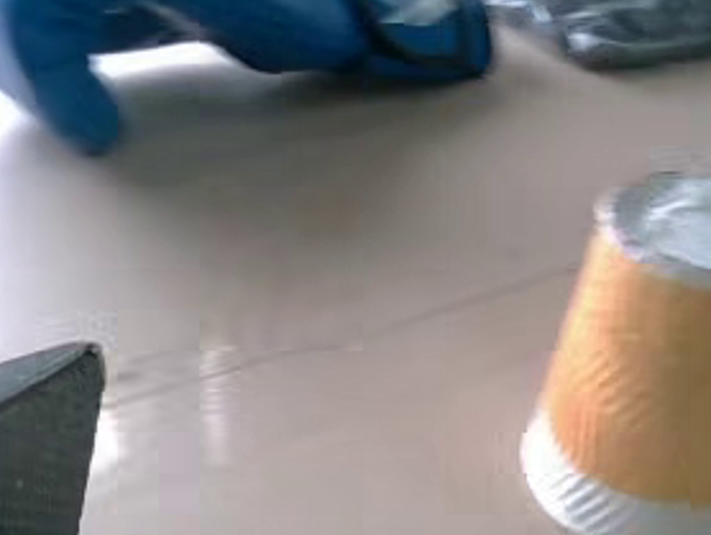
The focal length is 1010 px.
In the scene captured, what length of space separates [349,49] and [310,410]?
8.84 inches

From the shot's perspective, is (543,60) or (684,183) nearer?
(684,183)

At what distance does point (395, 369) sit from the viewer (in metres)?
0.341

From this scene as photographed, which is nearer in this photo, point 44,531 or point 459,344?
point 44,531

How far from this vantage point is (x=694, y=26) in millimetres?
580

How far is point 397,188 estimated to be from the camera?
0.450 metres

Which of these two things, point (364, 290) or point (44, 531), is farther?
point (364, 290)

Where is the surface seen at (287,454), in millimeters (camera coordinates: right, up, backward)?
(-20, -56, -301)

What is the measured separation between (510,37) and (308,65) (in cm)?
17.1

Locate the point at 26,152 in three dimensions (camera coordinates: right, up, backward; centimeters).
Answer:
(-14.9, 5.2, -46.0)

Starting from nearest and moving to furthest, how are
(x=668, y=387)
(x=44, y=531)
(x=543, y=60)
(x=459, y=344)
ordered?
1. (x=44, y=531)
2. (x=668, y=387)
3. (x=459, y=344)
4. (x=543, y=60)

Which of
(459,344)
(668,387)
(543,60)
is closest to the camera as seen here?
(668,387)

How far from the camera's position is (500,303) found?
37.5 centimetres

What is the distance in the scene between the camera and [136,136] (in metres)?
0.478

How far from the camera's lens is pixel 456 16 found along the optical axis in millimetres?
528

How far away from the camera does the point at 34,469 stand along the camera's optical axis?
0.082 metres

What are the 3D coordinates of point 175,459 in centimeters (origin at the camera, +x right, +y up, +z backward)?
(-5.3, -5.7, -29.5)

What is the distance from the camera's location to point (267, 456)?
0.299 meters

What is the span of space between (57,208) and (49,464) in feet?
1.152

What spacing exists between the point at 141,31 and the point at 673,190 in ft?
0.841

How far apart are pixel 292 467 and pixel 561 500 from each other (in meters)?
0.078

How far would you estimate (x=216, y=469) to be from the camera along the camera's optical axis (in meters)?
0.293

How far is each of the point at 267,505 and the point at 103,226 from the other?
0.566 feet
